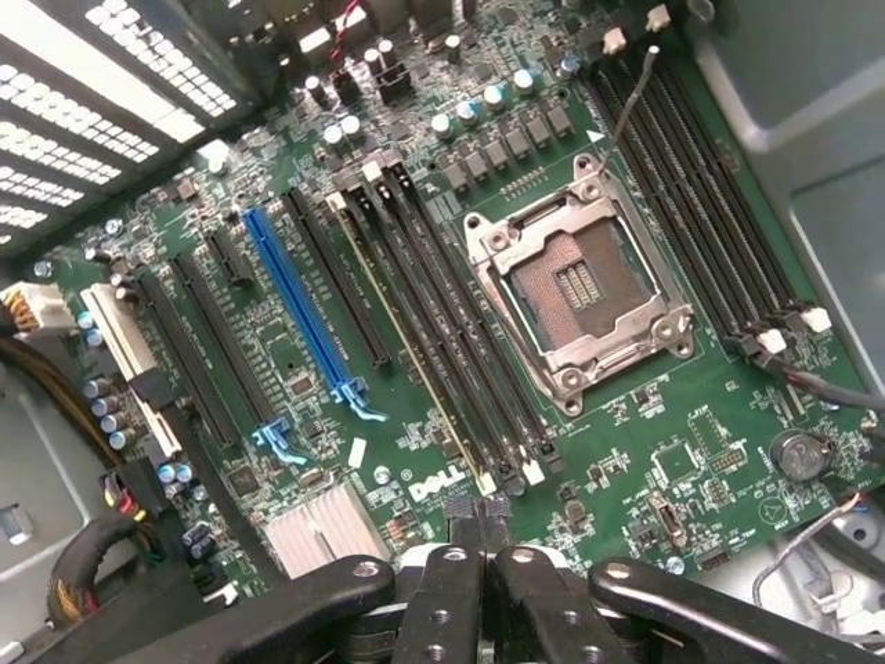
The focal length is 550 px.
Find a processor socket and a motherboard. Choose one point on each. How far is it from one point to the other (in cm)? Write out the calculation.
Processor socket: pixel (575, 277), depth ≈ 24.6 cm
Motherboard: pixel (404, 303), depth ≈ 25.2 cm
Gap across the image ≈ 7.8 cm
Depth gap = 25.2 − 24.6 = 0.6 cm
Distance = √(gap across the image² + depth gap²) = √(7.8² + 0.6²) = 7.8 cm
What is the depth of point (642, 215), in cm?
24.5
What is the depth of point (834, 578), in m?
0.262
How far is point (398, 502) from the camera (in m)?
0.256
